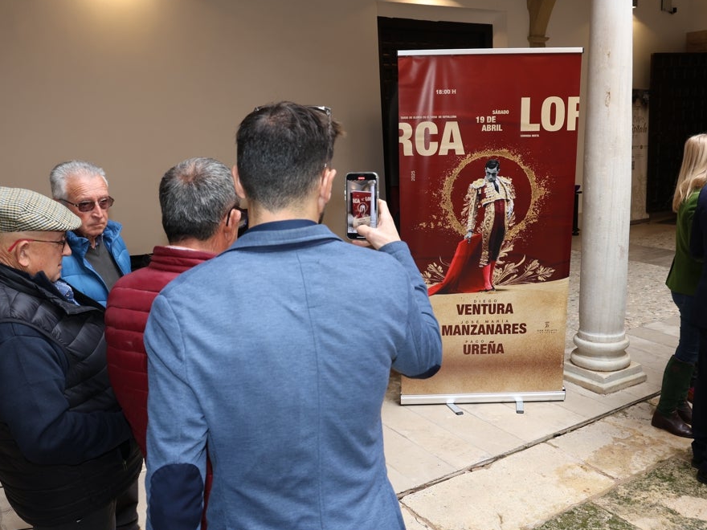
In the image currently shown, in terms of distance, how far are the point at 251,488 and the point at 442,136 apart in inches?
110

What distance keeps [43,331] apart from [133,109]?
4.95 meters

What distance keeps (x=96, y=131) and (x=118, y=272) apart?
3.67 metres

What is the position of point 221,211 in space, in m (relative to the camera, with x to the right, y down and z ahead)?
(-0.32, -0.13, 1.57)

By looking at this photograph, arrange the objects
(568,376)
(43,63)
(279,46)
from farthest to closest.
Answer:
(279,46) → (43,63) → (568,376)

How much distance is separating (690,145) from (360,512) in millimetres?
3005

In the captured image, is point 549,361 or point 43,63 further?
point 43,63

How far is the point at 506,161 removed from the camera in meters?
3.64

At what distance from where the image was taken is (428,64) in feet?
11.4

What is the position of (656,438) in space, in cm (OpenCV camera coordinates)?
(160, 92, 350)

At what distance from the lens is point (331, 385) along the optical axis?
3.52ft

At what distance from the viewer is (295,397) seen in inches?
41.3

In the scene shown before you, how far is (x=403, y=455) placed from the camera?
3336 millimetres

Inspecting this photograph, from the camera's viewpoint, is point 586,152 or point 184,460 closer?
point 184,460

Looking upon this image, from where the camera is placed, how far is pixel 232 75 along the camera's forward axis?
21.6ft

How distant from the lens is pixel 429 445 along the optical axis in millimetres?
3443

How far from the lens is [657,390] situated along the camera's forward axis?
408 cm

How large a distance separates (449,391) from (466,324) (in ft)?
1.42

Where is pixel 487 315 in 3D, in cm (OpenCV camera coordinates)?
(77, 30, 380)

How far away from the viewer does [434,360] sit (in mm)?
1259

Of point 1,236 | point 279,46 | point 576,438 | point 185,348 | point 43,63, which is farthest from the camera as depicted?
point 279,46

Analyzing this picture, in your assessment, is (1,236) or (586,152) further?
(586,152)

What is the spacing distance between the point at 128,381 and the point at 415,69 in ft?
8.13
